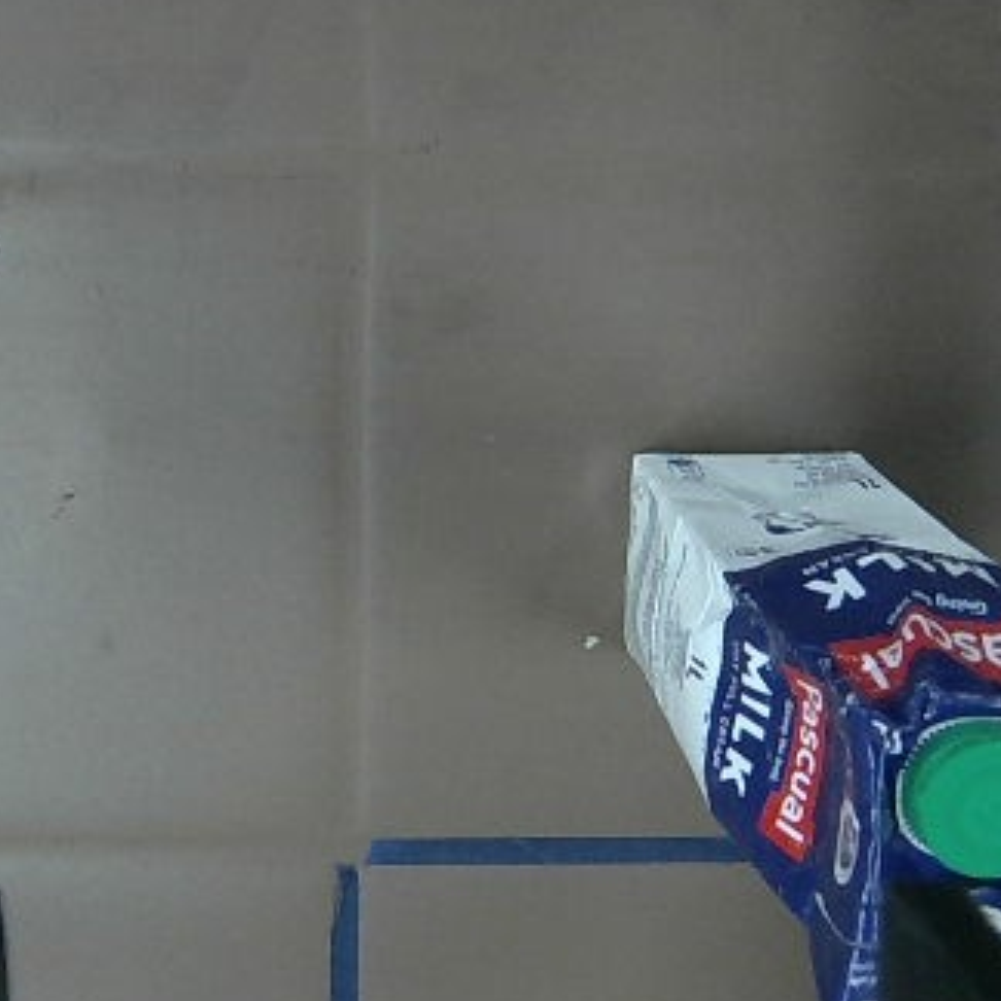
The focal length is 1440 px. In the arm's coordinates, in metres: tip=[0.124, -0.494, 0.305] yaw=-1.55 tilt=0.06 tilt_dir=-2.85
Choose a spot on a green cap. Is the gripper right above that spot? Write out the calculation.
Green cap: at (990, 804)
Where the gripper would land: (357, 437)
Offset right in the picture ≈ 0.119 m
Offset up in the picture ≈ -0.042 m
Picture right, in the arm's axes = (cos(yaw), sin(yaw)) = (cos(-1.55), sin(-1.55)) = (0.021, -1.000)
Picture up, in the arm's axes = (-sin(yaw), cos(yaw)) = (1.000, 0.021)
Move = offset right * picture right + offset up * picture up = 0.119 * (0.021, -1.000) + (-0.042) * (1.000, 0.021) = (-0.040, -0.120) m
New position = tip + move = (0.124, -0.494) + (-0.040, -0.120) = (0.084, -0.614) m
Distance to move = sqrt((-0.040)^2 + (-0.120)^2) = 0.126 m
Lined up (within 0.02 m)? 0.126 >= 0.02, so no
